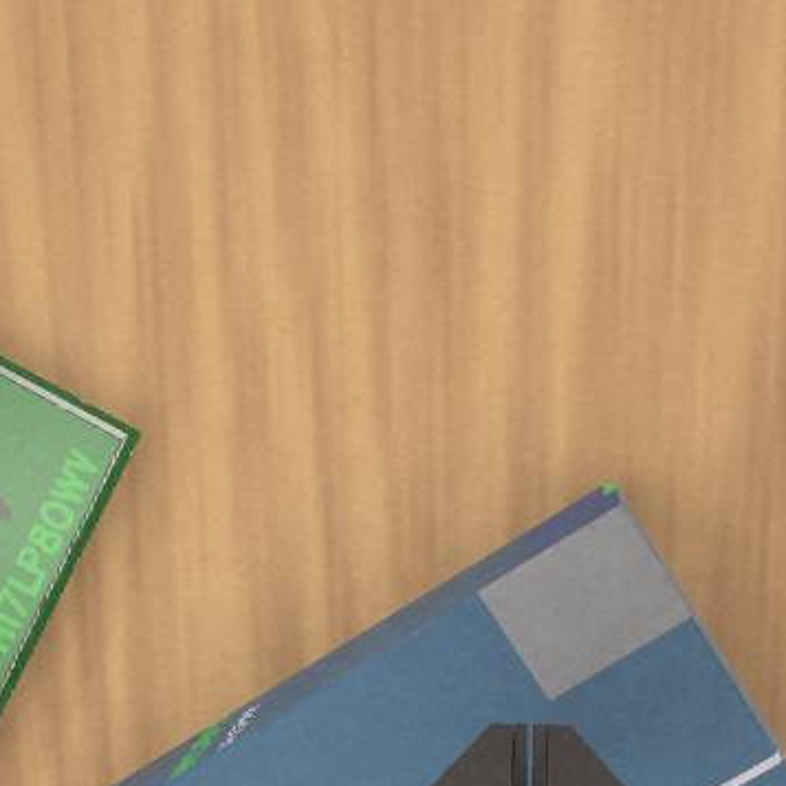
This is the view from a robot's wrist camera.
Q1. how far is the box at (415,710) away from the gripper tips
A1. 2.5cm

Q2. Lateral shift needed to align the end effector with the surface at (287,106)?
A2. left by 4.7cm

Q3. Self-check: in my camera frame, up or down to aim at the surface at (287,106)?
A3. up

Q4. Along the direction of approach, how far does the surface at (287,106) lie ahead of the tips?
A4. 3.6cm

